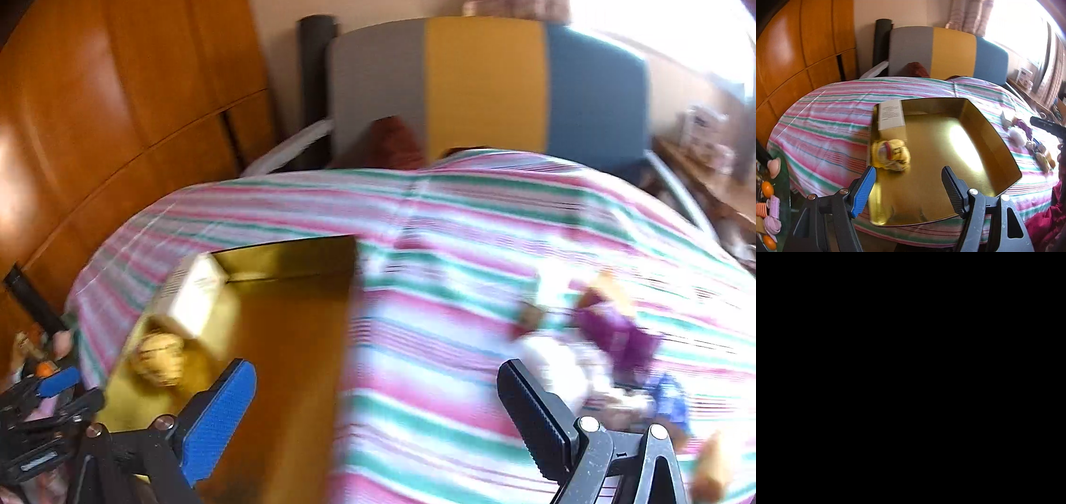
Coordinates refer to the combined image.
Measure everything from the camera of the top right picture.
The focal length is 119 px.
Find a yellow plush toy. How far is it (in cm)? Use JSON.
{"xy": [891, 157], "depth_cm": 19.6}
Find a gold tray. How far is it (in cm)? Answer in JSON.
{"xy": [927, 174], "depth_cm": 21.9}
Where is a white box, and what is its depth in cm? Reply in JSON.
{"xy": [891, 116], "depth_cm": 24.8}
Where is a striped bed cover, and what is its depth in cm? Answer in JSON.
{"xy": [823, 126], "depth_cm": 31.6}
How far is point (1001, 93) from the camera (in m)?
0.433
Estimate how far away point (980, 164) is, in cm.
22.6
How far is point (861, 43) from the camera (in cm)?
98.2
